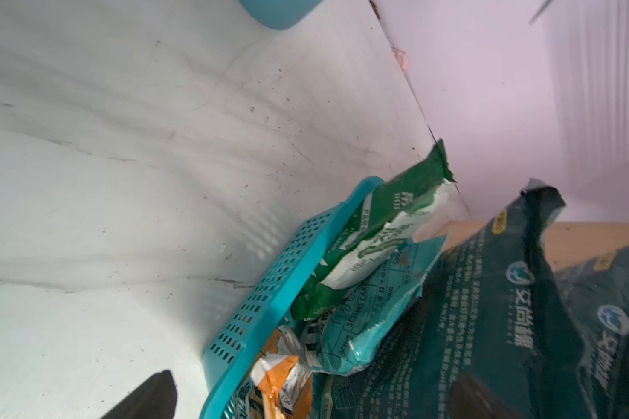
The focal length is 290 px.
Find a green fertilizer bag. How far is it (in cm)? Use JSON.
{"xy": [390, 221], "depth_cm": 18.9}
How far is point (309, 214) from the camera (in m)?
0.368
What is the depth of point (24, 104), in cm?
19.2
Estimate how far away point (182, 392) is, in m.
0.268
